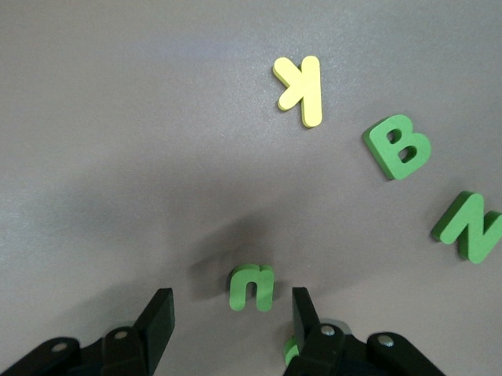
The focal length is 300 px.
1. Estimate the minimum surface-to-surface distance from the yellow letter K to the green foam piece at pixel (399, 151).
2 centimeters
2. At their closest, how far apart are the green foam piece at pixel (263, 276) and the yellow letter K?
7 centimeters
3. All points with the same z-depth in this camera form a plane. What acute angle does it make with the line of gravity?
81 degrees
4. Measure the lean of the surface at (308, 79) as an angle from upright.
89 degrees
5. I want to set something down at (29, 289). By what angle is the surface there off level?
0 degrees
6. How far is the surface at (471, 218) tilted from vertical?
88 degrees
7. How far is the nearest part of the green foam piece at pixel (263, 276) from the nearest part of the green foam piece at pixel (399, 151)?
8 centimeters
